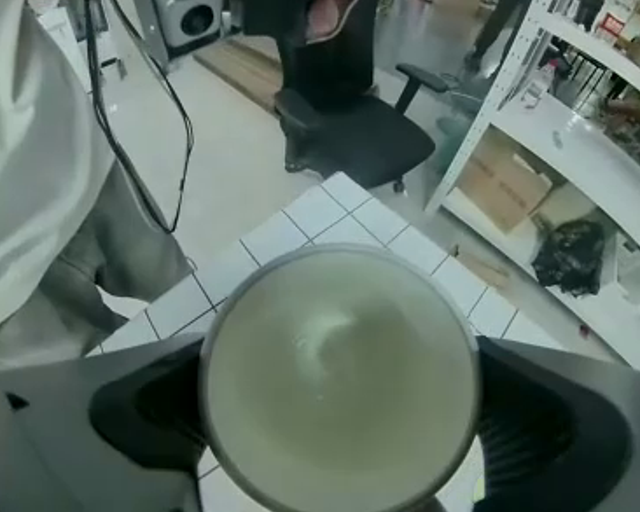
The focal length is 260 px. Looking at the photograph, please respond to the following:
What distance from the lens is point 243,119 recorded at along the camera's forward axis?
1.639 metres

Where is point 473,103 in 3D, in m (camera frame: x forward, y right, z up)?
(1.366, 1.008, 0.984)

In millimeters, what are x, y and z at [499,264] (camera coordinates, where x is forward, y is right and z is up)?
(1145, 886, -71)

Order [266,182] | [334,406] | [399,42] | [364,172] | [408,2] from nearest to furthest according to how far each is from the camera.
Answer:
[334,406] < [364,172] < [266,182] < [399,42] < [408,2]

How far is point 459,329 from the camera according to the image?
8.6 cm

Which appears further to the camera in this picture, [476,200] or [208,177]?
[208,177]

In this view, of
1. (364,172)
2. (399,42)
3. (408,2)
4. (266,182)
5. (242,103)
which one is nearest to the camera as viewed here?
(364,172)

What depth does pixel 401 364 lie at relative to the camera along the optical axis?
8.8 cm

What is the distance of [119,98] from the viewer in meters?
1.797

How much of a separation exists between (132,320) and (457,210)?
1.253 meters

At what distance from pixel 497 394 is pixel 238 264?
0.294m

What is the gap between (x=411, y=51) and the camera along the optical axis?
1.921m

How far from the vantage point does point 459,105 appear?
4.416 feet

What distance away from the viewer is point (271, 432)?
88 mm

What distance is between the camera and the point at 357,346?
0.093m

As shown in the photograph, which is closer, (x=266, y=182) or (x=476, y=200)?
(x=476, y=200)

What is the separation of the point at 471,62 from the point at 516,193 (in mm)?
1783

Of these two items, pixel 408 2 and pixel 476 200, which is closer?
pixel 476 200

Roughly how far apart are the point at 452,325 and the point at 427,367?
17 millimetres

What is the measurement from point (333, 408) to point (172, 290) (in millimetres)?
277

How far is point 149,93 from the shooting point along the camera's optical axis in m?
1.798

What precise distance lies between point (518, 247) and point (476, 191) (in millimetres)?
337

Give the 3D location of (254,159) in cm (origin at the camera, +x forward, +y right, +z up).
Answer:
(148.7, -40.2, 56.3)
